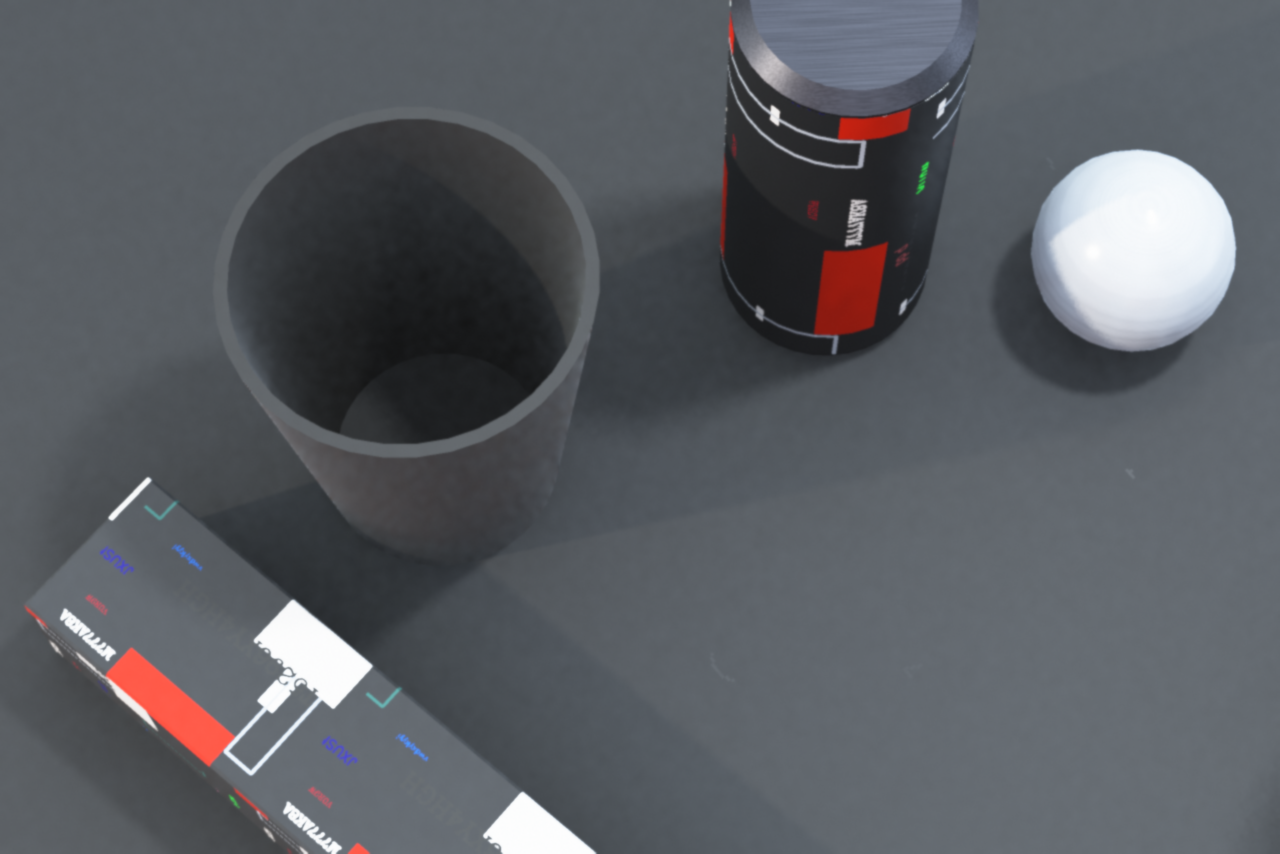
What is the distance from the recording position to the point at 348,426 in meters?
0.690

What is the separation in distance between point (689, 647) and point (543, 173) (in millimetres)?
133

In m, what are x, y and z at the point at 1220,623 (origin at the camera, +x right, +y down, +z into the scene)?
(0.142, 0.048, 0.673)

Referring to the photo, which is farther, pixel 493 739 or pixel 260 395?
pixel 493 739

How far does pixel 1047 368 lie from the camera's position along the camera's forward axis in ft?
2.292

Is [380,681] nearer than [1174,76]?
Yes

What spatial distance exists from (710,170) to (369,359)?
0.344 ft

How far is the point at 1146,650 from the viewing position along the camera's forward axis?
67.1cm

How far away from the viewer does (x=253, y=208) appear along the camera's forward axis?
0.602 meters

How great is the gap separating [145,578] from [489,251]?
111 mm

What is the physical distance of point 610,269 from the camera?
0.710 m

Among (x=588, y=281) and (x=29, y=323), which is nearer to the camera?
(x=588, y=281)

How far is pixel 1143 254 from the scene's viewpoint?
65.9cm

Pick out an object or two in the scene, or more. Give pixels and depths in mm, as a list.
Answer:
- can (837, 162): 599 mm

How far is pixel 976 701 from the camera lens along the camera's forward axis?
66.6 cm

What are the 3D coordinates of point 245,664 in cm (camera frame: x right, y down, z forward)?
(-9.1, 5.5, 63.4)

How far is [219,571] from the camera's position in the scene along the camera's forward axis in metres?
0.643

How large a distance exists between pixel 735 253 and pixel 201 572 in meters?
0.150
